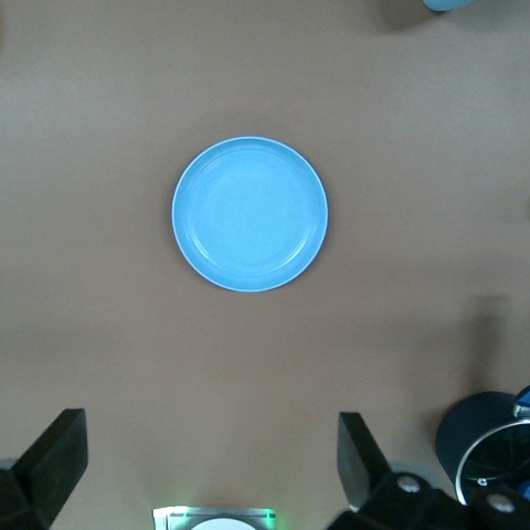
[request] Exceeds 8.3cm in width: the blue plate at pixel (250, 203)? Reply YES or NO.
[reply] YES
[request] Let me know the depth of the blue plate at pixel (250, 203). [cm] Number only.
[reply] 55.4
